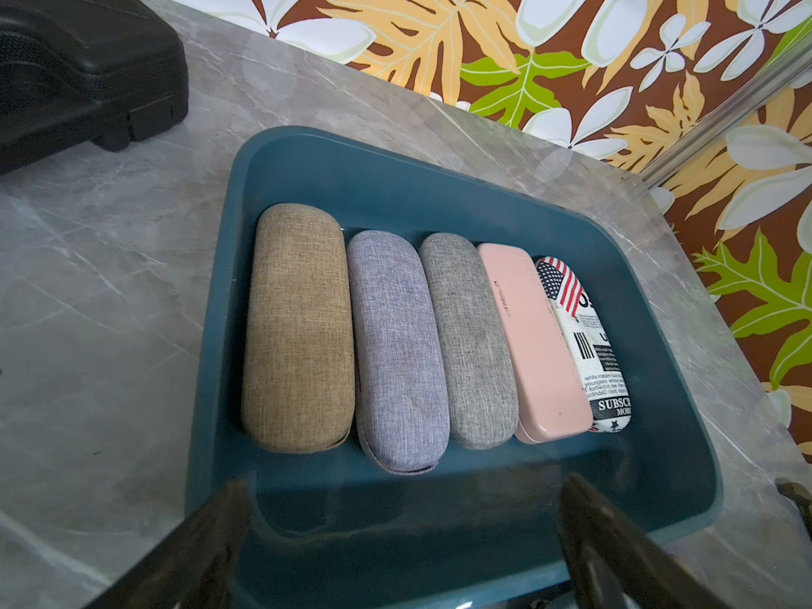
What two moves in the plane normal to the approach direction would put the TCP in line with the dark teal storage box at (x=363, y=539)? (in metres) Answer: left: 0.023 m, down: 0.112 m
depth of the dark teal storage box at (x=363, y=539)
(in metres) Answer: 0.194 m
